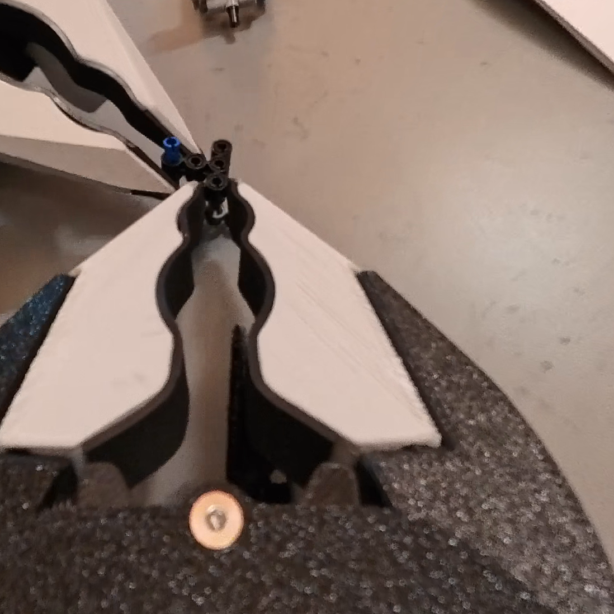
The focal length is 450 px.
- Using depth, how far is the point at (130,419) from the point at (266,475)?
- 0.099 m
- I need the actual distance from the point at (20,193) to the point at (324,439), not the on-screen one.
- 0.197 m
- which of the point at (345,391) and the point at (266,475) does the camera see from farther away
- The point at (266,475)
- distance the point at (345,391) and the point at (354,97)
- 0.160 m
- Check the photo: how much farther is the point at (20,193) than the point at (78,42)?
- 0.069 m
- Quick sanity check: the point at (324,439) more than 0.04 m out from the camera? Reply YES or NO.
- YES
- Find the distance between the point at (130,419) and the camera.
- 0.066 m
